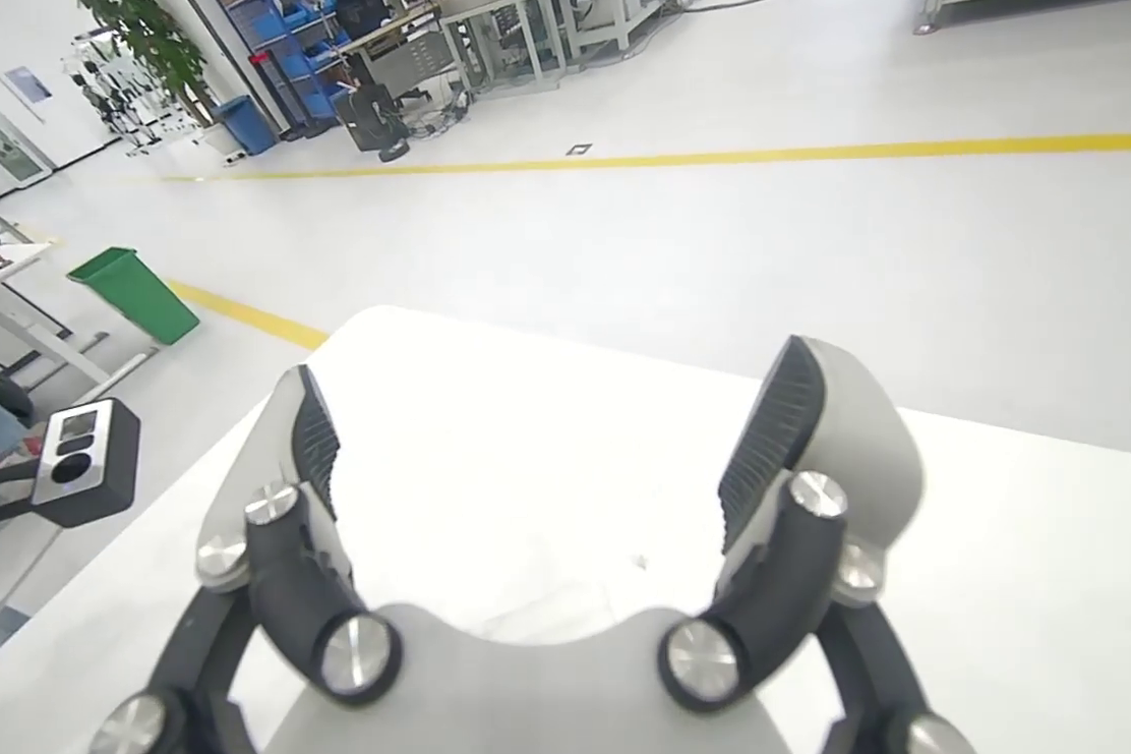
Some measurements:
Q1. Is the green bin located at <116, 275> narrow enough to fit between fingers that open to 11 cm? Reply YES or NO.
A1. NO.

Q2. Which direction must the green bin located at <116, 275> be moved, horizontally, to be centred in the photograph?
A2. right

